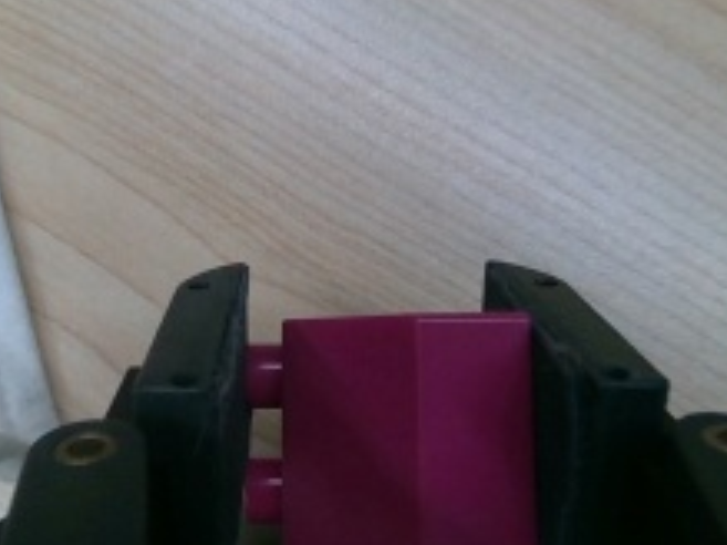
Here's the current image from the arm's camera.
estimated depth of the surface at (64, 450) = 67 millimeters
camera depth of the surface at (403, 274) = 129 millimeters
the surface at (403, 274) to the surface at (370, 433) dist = 50 millimeters
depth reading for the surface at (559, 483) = 77 millimeters
